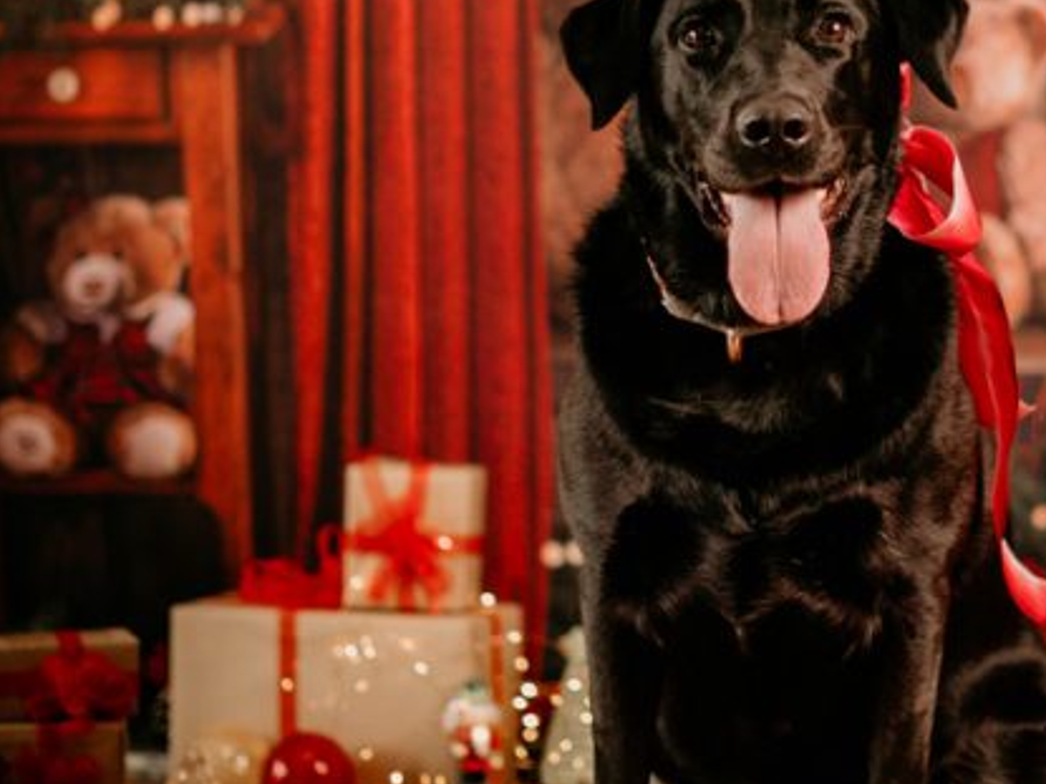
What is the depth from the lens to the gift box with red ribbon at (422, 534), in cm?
362.7
